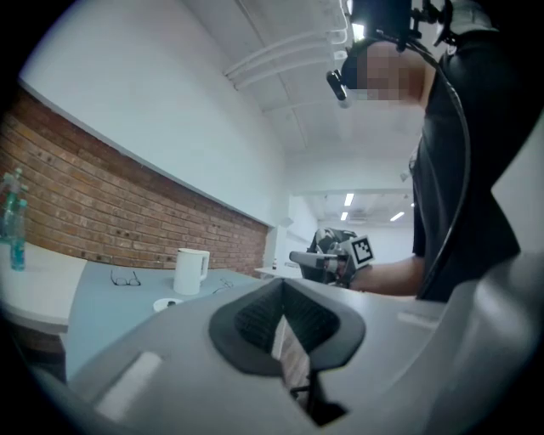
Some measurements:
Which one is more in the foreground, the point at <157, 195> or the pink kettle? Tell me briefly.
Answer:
This photo doesn't show any pink kettle.
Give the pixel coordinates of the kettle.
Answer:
<192, 271>
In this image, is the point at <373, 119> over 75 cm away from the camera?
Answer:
Yes.
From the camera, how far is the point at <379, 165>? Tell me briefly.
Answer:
Depth: 188 cm.
